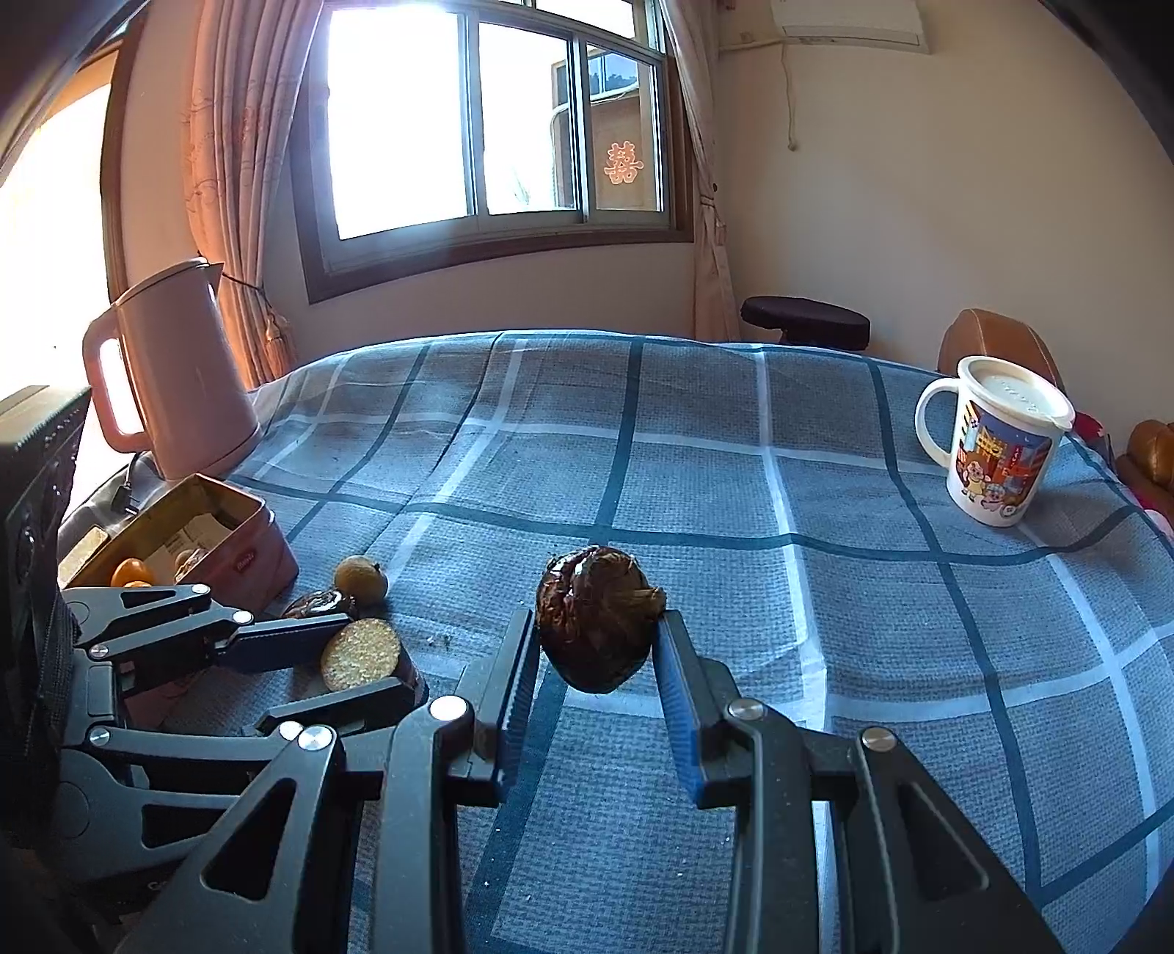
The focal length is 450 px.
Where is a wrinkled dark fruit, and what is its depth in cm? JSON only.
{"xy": [596, 607], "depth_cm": 10.8}
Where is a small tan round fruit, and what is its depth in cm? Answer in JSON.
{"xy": [360, 577], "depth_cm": 19.7}
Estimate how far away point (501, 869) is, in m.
0.107
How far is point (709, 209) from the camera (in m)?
1.853
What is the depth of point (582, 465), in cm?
30.3
